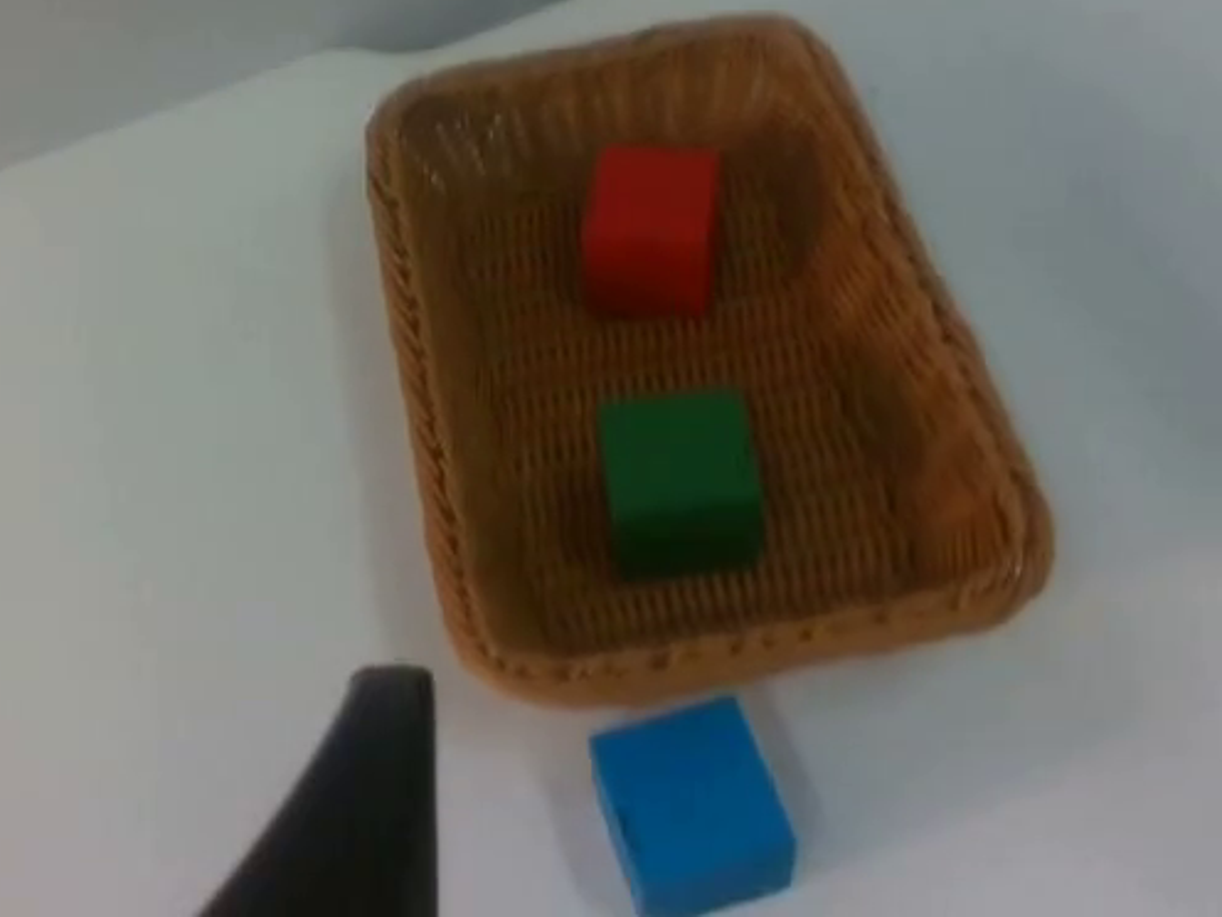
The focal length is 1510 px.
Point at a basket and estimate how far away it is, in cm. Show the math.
Location: (952, 412)
Edges: (408, 415), (954, 308)
Span in the image = sqrt((954 - 408)**2 + (415 - 308)**2) = 556 px
True span ~ 19.7 cm
Distance from the camera = focal length * true span / span in the image = 1510 * 19.7 / 556 = 53.5 cm
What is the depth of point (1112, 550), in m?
0.542
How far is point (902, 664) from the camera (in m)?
0.526
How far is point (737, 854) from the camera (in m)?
0.447
